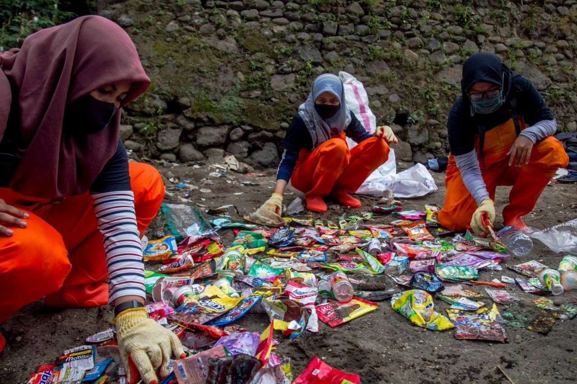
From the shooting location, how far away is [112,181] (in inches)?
61.7

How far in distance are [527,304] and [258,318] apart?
3.61ft

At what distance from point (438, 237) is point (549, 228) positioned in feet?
2.41

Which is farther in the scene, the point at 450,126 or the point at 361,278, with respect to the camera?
the point at 450,126

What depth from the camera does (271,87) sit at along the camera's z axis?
5.12 metres

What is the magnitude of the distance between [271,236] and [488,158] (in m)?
1.46

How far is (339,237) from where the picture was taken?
111 inches

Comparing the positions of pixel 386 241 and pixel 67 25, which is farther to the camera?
pixel 386 241

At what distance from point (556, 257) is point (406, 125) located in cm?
337

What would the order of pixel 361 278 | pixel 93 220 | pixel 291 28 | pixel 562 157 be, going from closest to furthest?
pixel 93 220, pixel 361 278, pixel 562 157, pixel 291 28

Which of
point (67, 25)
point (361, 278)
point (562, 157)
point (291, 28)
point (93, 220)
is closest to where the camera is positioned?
point (67, 25)

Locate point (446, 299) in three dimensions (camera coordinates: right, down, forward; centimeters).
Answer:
(67, 45, 187)

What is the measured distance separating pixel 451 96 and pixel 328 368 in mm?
5053

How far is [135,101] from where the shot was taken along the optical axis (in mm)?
4816

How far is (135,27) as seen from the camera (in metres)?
4.88

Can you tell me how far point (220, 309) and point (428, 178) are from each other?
115 inches

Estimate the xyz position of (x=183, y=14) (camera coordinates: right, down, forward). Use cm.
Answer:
(-118, -199, 500)

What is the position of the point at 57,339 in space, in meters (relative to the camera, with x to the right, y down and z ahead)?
(-0.86, 0.55, 1.66)

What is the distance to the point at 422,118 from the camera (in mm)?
5520

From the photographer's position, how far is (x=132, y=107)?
4.82m

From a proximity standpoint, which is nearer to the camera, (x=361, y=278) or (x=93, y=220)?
(x=93, y=220)

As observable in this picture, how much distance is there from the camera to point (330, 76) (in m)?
3.56

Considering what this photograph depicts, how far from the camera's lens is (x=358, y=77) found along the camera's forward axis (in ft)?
17.7
